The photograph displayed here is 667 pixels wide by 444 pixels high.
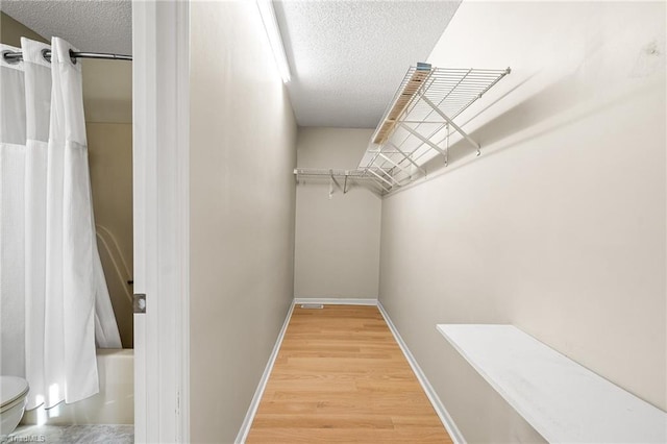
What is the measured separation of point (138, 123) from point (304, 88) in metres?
2.36

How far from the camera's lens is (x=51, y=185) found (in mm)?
1521

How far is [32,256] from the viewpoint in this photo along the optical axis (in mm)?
1536

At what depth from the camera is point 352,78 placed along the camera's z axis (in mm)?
2711

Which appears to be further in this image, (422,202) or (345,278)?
(345,278)

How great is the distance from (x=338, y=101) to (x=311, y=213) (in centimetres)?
161

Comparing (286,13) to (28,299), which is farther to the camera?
(286,13)

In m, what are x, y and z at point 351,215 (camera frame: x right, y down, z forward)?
(0.27, -0.10, 4.26)

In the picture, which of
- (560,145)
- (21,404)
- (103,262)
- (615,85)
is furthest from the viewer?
(103,262)

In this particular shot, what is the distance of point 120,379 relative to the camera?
1643 mm

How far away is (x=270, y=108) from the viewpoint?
7.16 feet

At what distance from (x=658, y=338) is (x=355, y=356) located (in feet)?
7.51

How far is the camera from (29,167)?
4.99 ft

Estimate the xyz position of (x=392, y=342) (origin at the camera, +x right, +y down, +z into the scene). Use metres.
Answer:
(0.61, 1.25, 2.99)

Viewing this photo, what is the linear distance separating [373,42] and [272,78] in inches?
31.9

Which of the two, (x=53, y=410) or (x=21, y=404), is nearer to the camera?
(x=21, y=404)

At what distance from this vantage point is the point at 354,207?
426 cm

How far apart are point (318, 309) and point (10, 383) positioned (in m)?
2.94

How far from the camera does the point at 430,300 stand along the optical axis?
2062mm

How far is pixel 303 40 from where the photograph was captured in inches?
84.0

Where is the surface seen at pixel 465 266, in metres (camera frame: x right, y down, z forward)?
(0.72, 0.24, 1.58)

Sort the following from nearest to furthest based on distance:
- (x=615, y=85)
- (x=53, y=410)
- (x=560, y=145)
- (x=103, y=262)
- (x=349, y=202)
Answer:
(x=615, y=85) → (x=560, y=145) → (x=53, y=410) → (x=103, y=262) → (x=349, y=202)

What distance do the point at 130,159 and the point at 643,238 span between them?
256 centimetres
